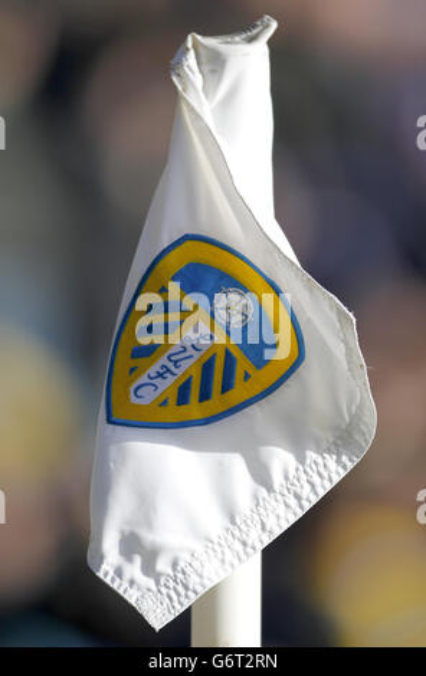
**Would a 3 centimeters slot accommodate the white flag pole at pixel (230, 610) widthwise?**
No

